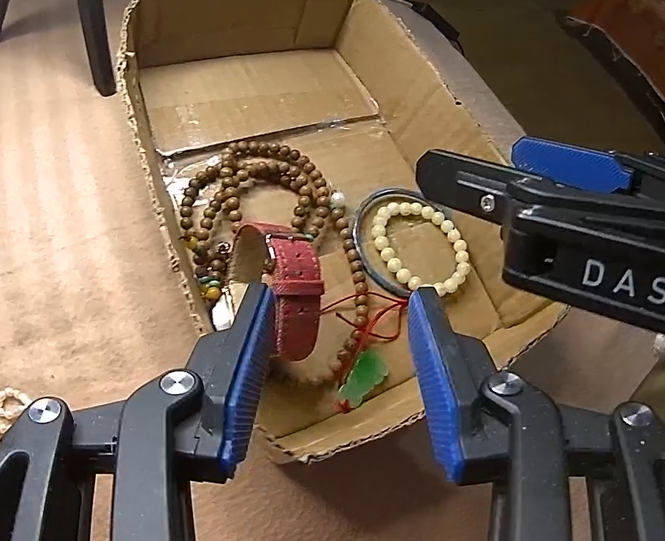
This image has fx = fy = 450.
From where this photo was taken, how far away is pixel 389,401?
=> 208 mm
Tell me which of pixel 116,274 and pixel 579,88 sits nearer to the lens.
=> Pixel 116,274
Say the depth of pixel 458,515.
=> 208 mm
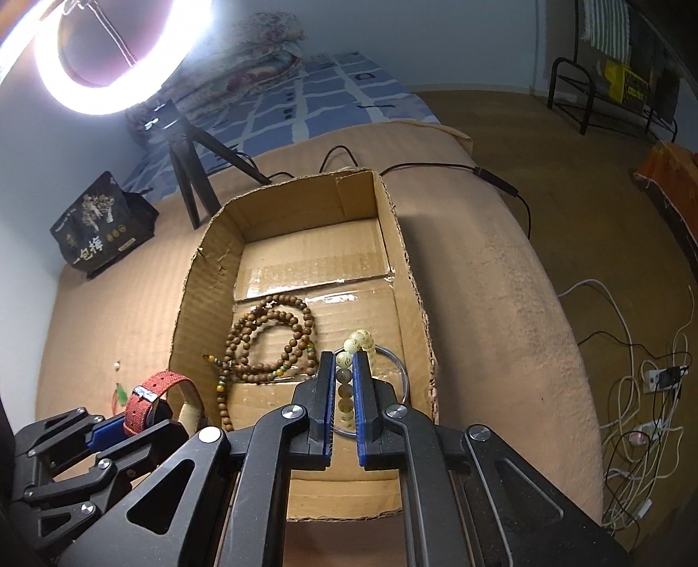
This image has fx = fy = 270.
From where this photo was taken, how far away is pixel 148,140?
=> 760 mm
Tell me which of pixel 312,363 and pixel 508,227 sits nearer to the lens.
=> Pixel 312,363
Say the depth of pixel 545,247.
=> 563 mm
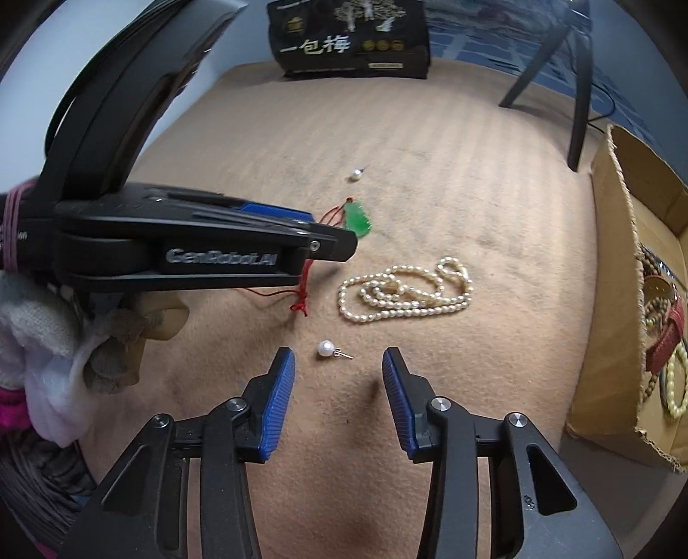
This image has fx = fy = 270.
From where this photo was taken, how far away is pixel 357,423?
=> 123 mm
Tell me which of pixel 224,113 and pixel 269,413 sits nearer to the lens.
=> Pixel 269,413
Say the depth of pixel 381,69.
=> 274 mm
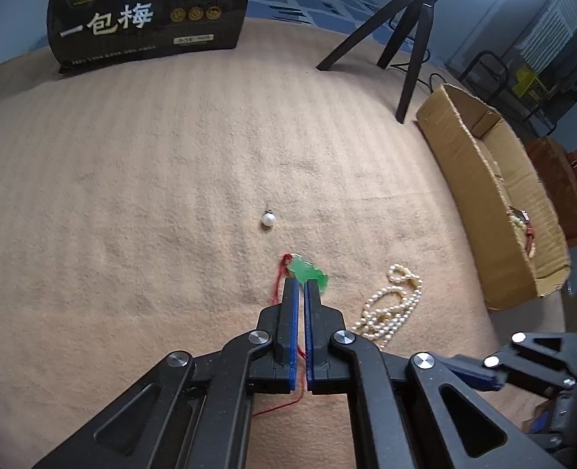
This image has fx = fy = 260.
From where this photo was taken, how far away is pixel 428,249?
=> 198 mm
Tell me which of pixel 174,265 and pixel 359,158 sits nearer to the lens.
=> Pixel 174,265
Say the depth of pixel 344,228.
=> 185 mm
